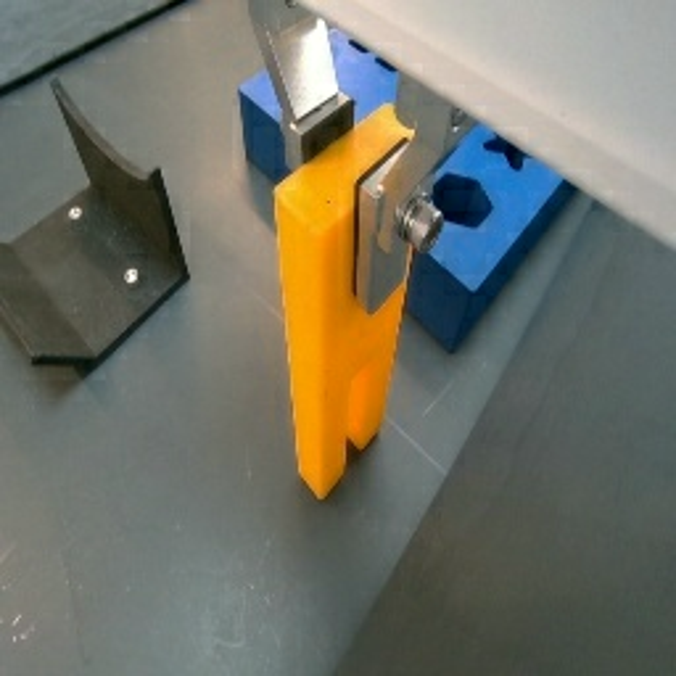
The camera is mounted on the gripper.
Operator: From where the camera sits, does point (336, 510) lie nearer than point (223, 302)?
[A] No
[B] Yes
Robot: B
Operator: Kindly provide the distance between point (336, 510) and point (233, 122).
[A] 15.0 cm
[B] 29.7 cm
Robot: B
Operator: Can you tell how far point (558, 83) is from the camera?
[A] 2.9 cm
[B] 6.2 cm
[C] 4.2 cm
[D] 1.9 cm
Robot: B
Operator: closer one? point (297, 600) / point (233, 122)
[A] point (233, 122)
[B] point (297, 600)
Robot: B
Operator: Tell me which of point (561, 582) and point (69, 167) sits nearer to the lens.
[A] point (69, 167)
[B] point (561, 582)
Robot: B
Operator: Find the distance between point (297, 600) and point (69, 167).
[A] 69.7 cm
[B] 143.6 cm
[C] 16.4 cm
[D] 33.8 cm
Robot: D
